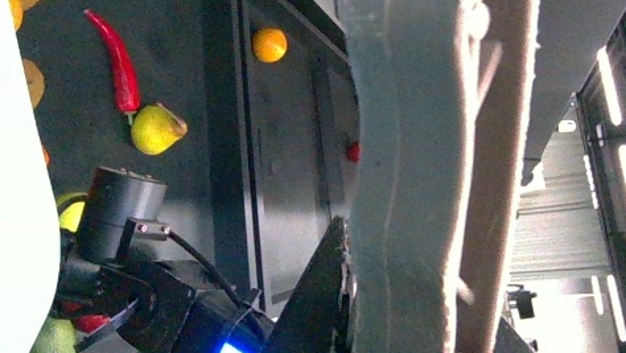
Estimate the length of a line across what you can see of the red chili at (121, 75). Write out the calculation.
True span: about 14.0 cm
Edge pixels: (101, 16), (134, 113)
Span in the image = sqrt((134 - 101)^2 + (113 - 16)^2) = 102 px
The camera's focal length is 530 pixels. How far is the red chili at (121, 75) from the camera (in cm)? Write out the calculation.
Distance = focal length * true span / span in the image = 530 * 14.0 / 102 = 72.7 cm
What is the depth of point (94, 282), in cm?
39.6
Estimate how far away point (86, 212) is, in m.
0.41
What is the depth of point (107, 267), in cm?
39.5
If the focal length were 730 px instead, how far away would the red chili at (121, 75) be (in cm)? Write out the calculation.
Distance = focal length * true span / span in the image = 730 * 14.0 / 102 = 100.2 cm
